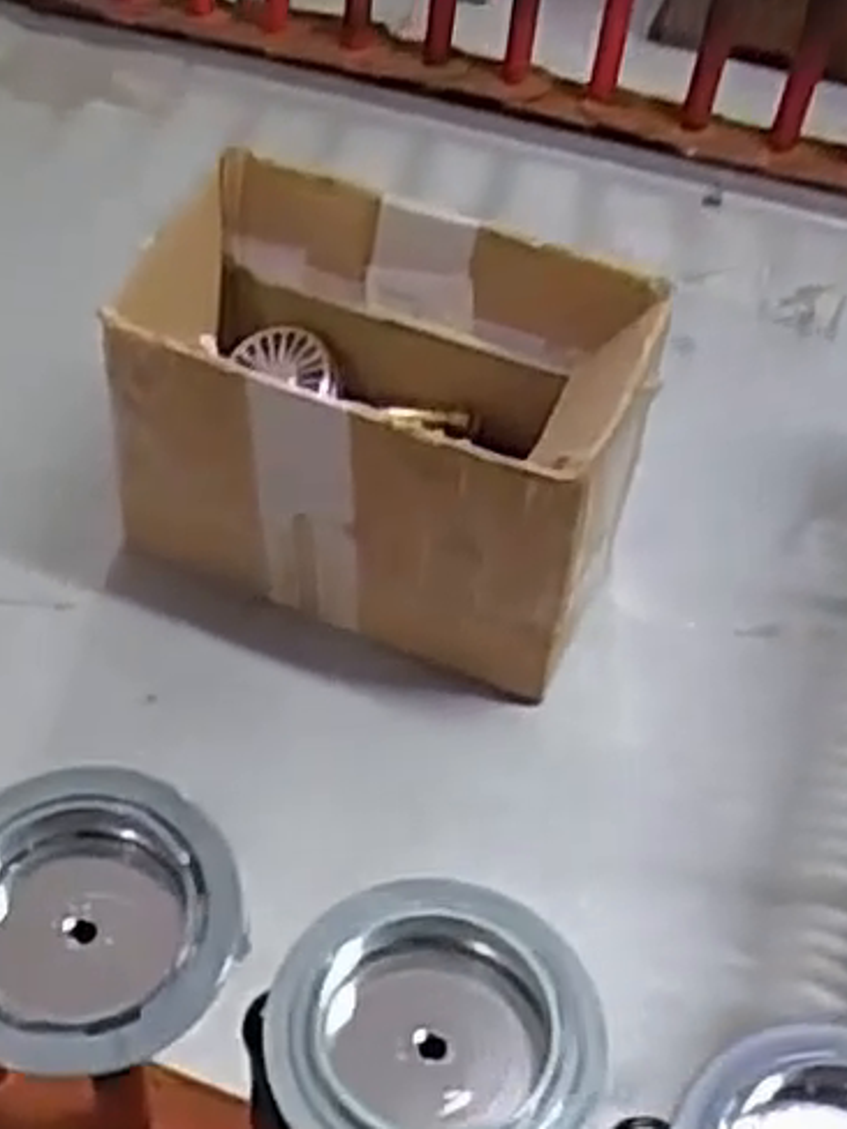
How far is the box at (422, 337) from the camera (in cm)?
67.0
